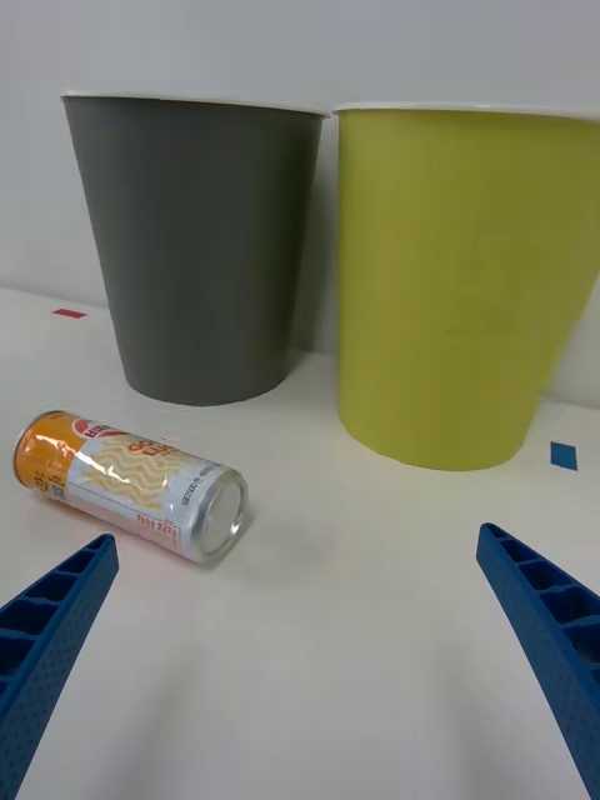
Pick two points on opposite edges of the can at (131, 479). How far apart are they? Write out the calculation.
Actual span ≈ 5.0 cm
Edge pixels: (114, 524), (148, 438)
Span in the image = √((148 − 114)² + (524 − 438)²) = 92 px
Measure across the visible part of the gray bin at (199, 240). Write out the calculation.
Actual span ≈ 22.8 cm
Edge pixels: (163, 398), (193, 101)
Span in the image = √((193 − 163)² + (398 − 101)²) = 299 px
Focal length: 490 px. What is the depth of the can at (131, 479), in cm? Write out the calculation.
Distance = focal length × actual span ÷ span in the image = 490 × 5.0 ÷ 92 = 26.6 cm
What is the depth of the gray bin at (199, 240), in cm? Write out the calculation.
Distance = focal length × actual span ÷ span in the image = 490 × 22.8 ÷ 299 = 37.4 cm
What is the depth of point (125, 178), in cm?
33.0
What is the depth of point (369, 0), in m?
0.381
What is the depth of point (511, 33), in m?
0.360
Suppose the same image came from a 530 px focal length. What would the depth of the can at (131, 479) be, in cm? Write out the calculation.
Distance = focal length × actual span ÷ span in the image = 530 × 5.0 ÷ 92 = 28.8 cm
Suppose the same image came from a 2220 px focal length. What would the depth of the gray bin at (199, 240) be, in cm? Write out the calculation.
Distance = focal length × actual span ÷ span in the image = 2220 × 22.8 ÷ 299 = 169.3 cm
